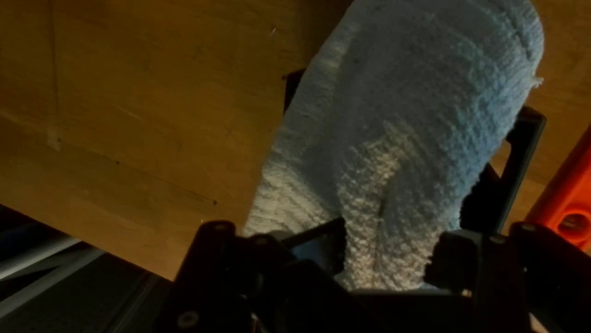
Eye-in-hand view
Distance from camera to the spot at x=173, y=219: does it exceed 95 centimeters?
No.
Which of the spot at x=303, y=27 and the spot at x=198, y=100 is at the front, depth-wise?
the spot at x=303, y=27
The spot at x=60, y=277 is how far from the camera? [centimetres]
Estimated at 86.7 centimeters.
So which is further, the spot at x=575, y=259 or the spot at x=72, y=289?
I'd go with the spot at x=72, y=289.
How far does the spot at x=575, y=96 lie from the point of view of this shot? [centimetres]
27.1 centimeters, roughly.
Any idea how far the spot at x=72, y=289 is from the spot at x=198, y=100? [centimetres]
I'd say 79.1 centimeters.
